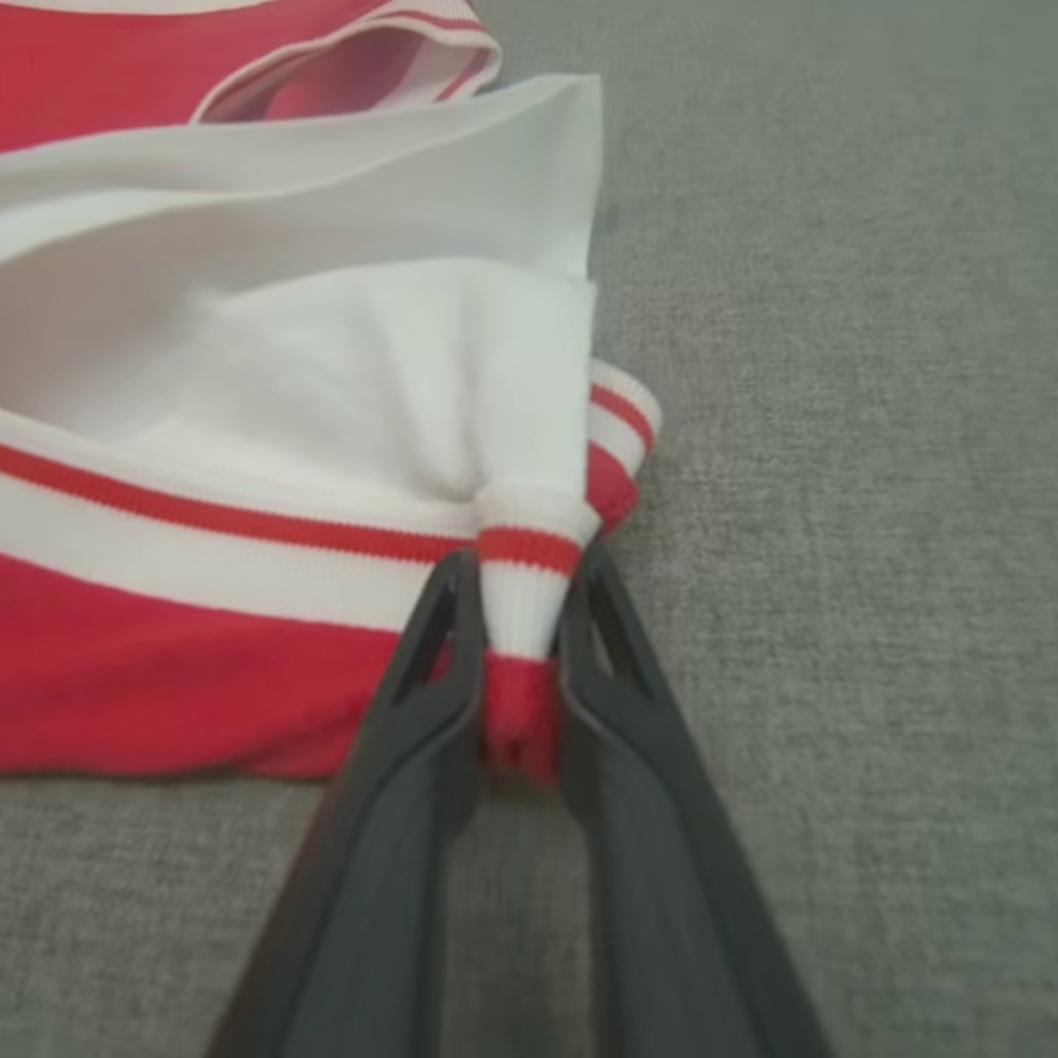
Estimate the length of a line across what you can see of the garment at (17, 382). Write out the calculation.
Real size ≈ 7.9 cm
Edge pixels: (14, 153), (23, 768)
Apparent size = √((23 − 14)² + (768 − 153)²) = 615 px
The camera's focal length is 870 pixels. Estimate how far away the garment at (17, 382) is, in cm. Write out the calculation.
Depth = focal length × real size ÷ apparent size = 870 × 7.9 ÷ 615 = 11.2 cm
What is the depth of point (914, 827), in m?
0.093
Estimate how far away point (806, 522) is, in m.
0.116
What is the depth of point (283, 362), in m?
0.120
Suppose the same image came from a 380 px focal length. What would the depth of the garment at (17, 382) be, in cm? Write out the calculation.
Depth = focal length × real size ÷ apparent size = 380 × 7.9 ÷ 615 = 4.9 cm
